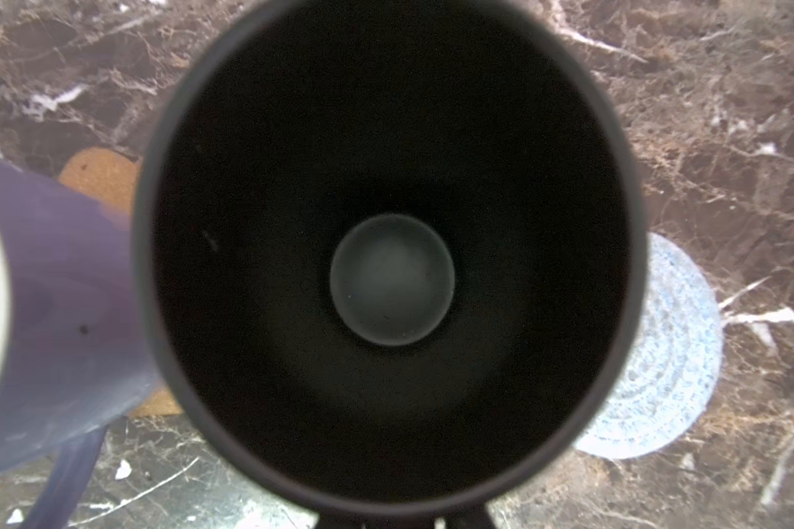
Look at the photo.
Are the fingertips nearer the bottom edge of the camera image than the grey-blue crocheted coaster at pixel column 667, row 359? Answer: yes
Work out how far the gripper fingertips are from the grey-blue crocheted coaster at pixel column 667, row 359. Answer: 15.2 cm
